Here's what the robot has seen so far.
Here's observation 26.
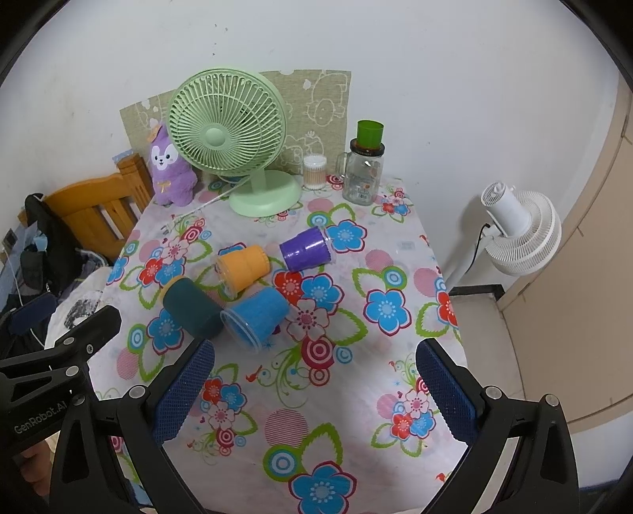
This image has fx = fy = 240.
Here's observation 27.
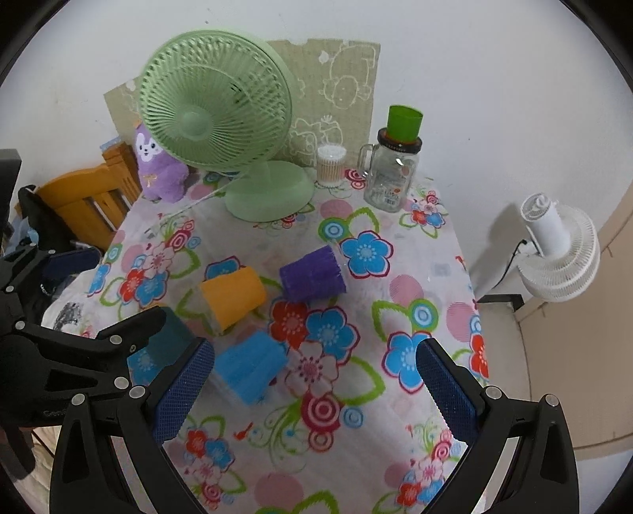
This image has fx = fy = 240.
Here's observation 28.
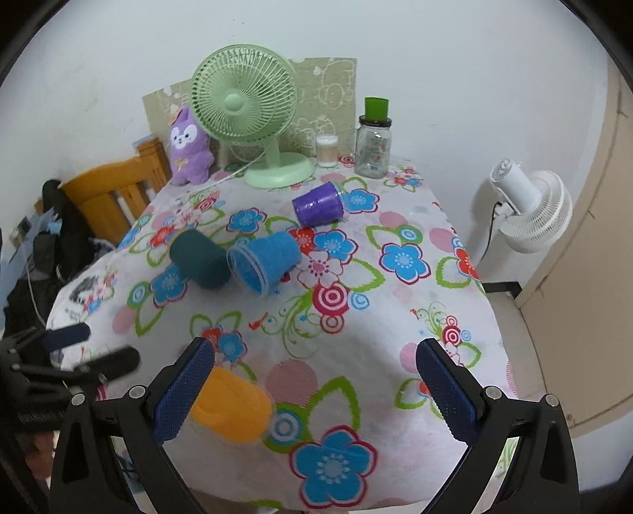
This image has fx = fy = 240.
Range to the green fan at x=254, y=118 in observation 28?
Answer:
Depth: 366 millimetres.
